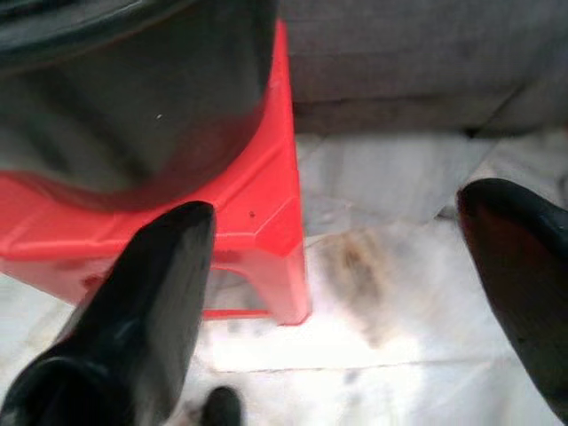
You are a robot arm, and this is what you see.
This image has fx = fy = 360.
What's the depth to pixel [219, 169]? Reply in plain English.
The camera is 25.3 centimeters from pixel [219, 169].
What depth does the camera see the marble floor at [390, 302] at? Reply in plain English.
Estimated at 68.7 centimeters.
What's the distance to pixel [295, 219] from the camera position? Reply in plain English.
The camera is 28.1 centimeters from pixel [295, 219].
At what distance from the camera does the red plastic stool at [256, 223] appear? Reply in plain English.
Roughly 26.9 centimeters from the viewpoint.
